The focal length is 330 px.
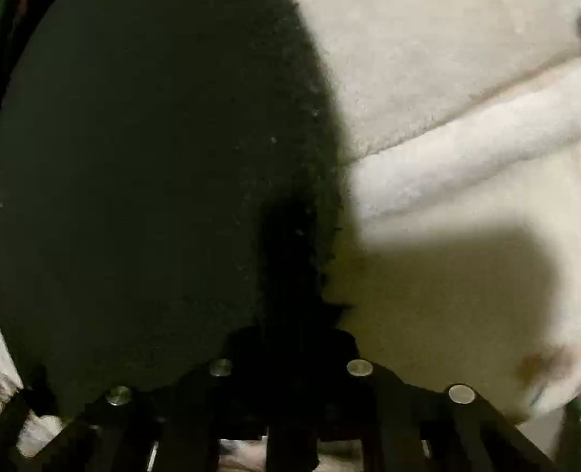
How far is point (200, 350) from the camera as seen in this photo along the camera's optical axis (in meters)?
0.125

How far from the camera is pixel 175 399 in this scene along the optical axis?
69 millimetres

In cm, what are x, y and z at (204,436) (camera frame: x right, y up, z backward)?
(-1.8, -4.2, -5.8)

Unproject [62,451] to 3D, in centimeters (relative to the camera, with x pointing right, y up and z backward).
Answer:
(-4.9, -4.8, -4.8)

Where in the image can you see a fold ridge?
[479, 133]

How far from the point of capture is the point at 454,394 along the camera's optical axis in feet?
0.220

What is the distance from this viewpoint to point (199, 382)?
0.253 ft

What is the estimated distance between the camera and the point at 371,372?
0.078 meters

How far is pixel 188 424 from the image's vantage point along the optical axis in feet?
0.200

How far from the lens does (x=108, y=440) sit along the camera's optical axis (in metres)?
0.053

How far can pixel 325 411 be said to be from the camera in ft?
0.233
